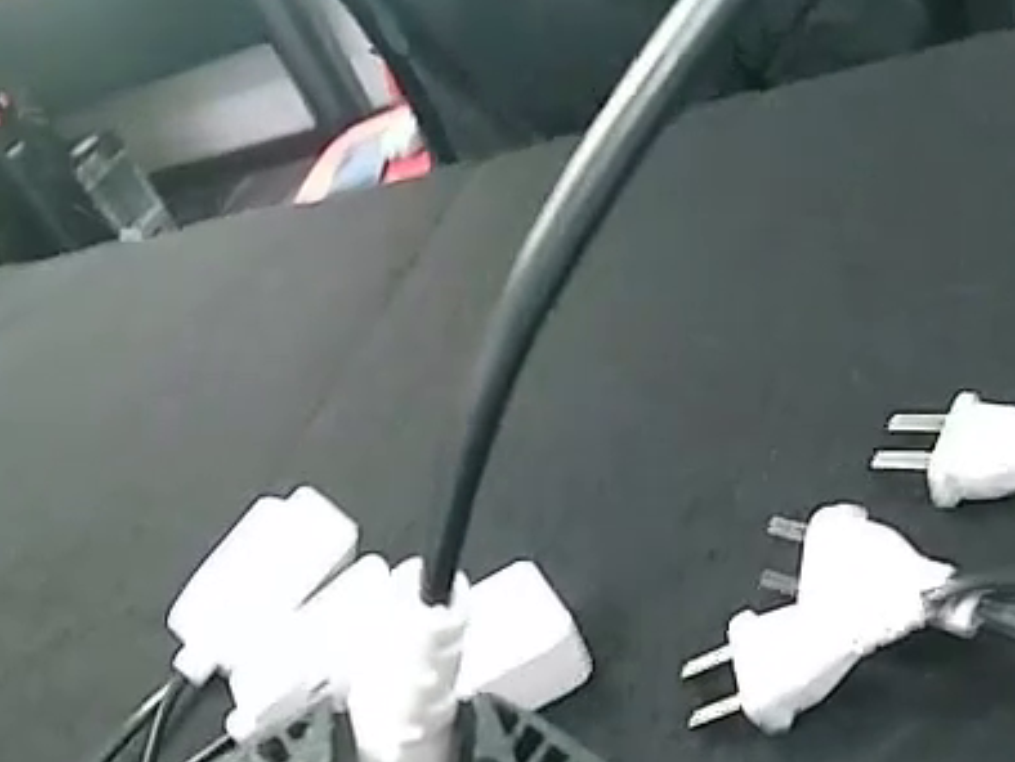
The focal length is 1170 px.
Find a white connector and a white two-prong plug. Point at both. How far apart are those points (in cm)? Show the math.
White connector: pixel (995, 451), depth ≈ 25.2 cm
White two-prong plug: pixel (864, 585), depth ≈ 22.2 cm
Offset across the image ≈ 4.7 cm
Depth offset = 25.2 - 22.2 = 3.0 cm
Distance = √(offset across the image² + depth offset²) = √(4.7² + 3.0²) = 5.6 cm
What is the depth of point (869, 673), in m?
0.236
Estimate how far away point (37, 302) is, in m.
0.578
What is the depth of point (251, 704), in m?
0.291
